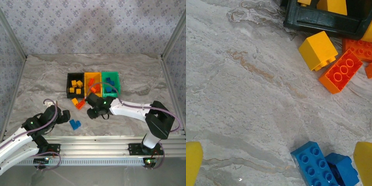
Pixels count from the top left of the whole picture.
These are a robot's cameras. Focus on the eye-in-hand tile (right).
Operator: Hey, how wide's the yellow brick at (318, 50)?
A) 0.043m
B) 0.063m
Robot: A
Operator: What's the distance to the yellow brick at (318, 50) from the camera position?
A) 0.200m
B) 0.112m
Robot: A
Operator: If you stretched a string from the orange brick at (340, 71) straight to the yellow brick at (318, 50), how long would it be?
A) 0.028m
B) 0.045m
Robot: B
